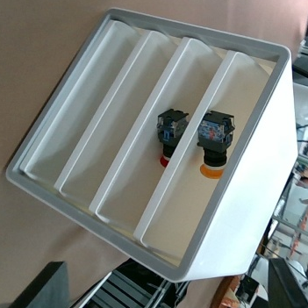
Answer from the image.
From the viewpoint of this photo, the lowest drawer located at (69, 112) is 50.1 cm away.
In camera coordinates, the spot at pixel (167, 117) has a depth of 44.6 cm.
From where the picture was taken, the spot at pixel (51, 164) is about 50.6 cm away.
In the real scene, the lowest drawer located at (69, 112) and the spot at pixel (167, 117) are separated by 14.8 cm, point to point.
